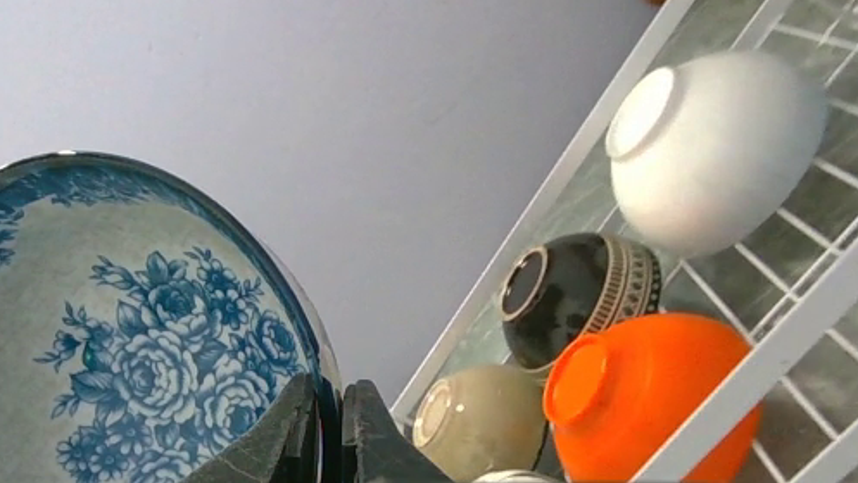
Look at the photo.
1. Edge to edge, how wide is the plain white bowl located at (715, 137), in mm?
To fit around the plain white bowl located at (715, 137), the fingers should spread 99 mm.
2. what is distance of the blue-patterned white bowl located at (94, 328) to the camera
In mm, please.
Seen from the camera, the blue-patterned white bowl located at (94, 328) lies at a depth of 186 mm.
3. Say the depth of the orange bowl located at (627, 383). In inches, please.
Looking through the camera, the orange bowl located at (627, 383) is about 11.9 in away.
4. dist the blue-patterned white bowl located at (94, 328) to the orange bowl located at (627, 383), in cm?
distance from the blue-patterned white bowl located at (94, 328) to the orange bowl located at (627, 383) is roughly 22.7 cm
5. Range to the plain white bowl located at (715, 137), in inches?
The distance between the lens and the plain white bowl located at (715, 137) is 13.1 in.
